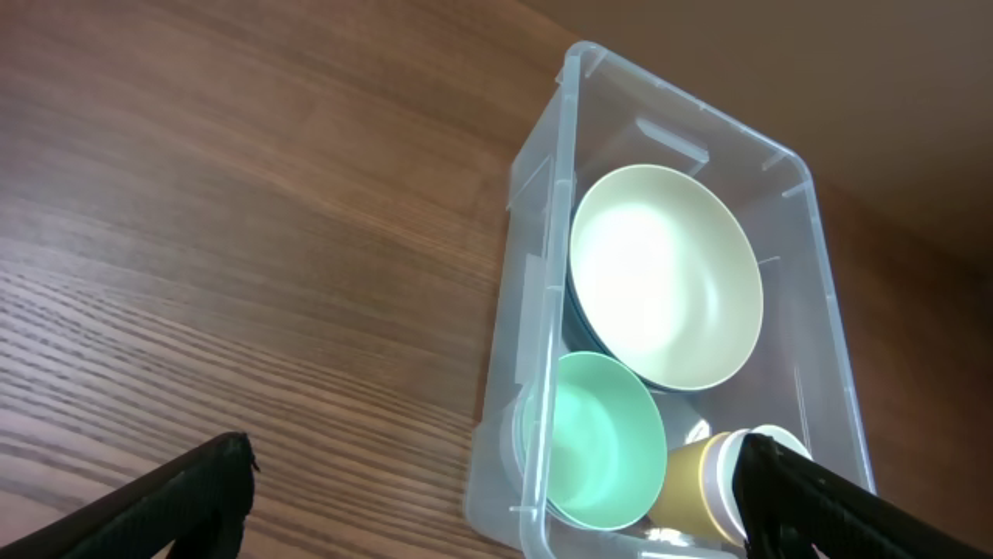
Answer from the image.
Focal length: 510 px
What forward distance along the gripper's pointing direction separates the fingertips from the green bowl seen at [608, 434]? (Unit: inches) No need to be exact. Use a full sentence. The axial distance from the jaws to the green bowl seen at [608, 434] is 9 in.
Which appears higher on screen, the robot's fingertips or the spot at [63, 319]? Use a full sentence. The spot at [63, 319] is higher in the image.
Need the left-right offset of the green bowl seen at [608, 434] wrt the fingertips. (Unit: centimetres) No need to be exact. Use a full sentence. To line the gripper up with the green bowl seen at [608, 434], it needs to move 9 cm right.
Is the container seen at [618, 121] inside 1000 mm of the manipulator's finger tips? yes
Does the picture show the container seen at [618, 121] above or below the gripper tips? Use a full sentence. The container seen at [618, 121] appears above the gripper tips in the picture.
